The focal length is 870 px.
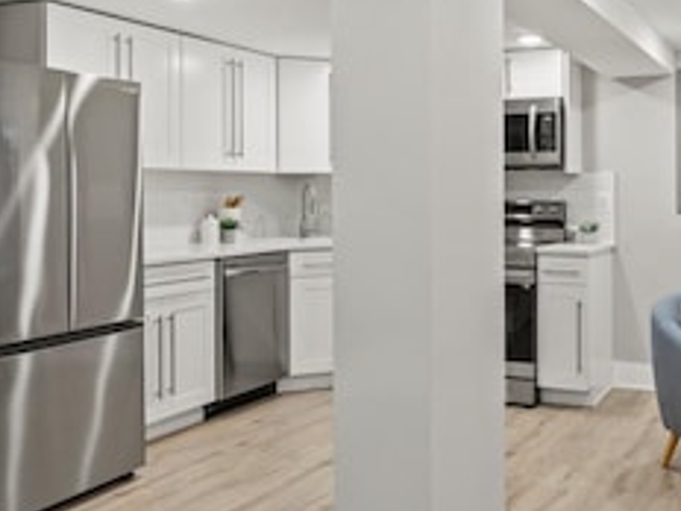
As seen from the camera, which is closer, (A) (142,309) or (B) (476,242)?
(B) (476,242)

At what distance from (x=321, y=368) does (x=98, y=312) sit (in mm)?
2065

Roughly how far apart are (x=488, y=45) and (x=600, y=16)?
1119 mm

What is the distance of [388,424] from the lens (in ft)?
7.99

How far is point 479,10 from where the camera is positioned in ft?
8.52

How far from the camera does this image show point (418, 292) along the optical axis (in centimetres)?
237

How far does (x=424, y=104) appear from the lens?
2.33m

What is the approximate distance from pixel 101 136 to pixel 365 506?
2.10 metres

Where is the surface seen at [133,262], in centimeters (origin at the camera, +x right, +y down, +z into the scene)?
(-86, 3, 408)

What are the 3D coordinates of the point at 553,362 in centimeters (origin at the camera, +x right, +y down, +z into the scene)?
(128, 64, 505)

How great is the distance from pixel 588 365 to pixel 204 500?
2.32 m

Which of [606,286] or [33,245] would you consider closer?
[33,245]

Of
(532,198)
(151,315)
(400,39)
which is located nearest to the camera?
(400,39)

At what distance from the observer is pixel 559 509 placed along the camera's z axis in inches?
136

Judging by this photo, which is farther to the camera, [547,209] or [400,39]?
[547,209]

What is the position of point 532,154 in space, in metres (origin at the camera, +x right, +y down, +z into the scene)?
(1.20, -0.63, 5.25)

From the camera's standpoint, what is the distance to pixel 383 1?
2388 millimetres

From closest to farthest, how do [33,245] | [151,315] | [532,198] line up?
[33,245]
[151,315]
[532,198]

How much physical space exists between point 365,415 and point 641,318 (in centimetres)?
347

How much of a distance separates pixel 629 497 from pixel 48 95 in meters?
2.82

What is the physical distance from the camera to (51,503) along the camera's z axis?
3.72 meters

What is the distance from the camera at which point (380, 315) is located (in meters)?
2.44

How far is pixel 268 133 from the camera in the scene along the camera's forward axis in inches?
226
